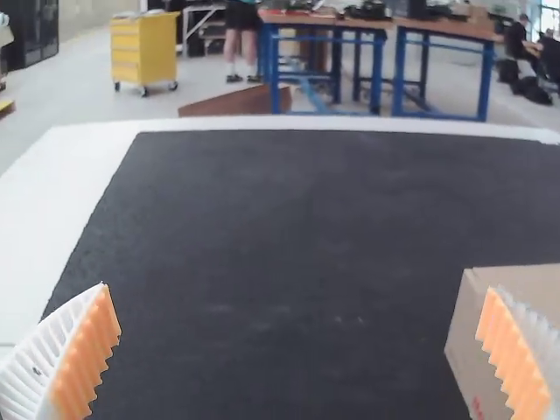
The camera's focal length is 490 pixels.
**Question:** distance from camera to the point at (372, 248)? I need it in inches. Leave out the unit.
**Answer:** 21.7

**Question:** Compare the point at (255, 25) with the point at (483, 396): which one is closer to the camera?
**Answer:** point at (483, 396)

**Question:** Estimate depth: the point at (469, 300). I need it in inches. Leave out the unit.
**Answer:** 13.4

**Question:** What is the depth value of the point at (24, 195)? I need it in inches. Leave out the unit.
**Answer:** 25.4

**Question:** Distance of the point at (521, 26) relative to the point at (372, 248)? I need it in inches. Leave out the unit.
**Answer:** 273.2

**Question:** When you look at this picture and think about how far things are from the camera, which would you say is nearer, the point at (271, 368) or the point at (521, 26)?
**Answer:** point at (271, 368)

